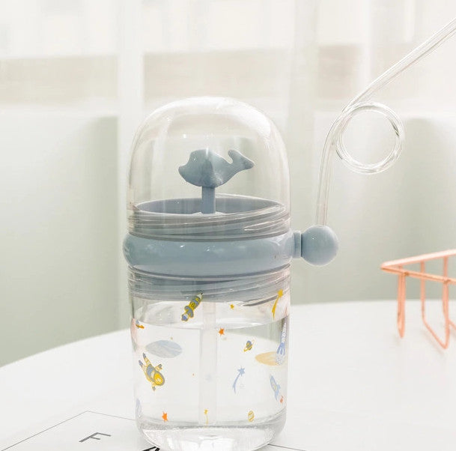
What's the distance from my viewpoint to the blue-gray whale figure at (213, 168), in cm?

54.7cm from the camera.

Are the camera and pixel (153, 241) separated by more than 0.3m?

Yep.

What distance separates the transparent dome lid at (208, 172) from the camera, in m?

I'd estimate 0.547m.

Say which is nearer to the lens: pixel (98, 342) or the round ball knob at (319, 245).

Going with the round ball knob at (319, 245).

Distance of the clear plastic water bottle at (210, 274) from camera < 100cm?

Yep.

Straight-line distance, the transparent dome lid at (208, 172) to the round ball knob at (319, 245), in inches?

About 2.9in apart.

